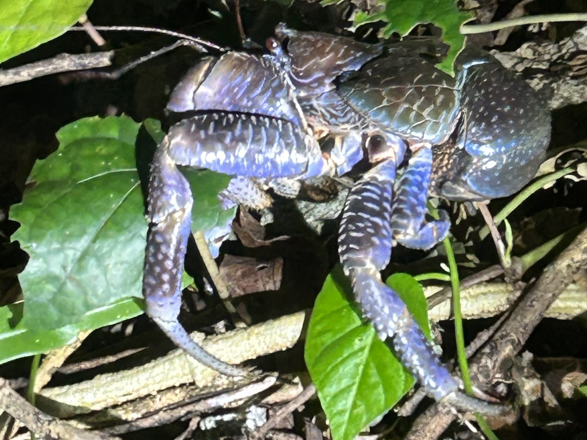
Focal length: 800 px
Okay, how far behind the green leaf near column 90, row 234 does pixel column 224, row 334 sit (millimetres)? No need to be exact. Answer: by 118 mm
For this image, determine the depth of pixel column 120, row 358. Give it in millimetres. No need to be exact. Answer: Somewhere near 721 mm.
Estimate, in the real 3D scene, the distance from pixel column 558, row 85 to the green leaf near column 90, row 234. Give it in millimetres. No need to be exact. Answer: About 447 mm.
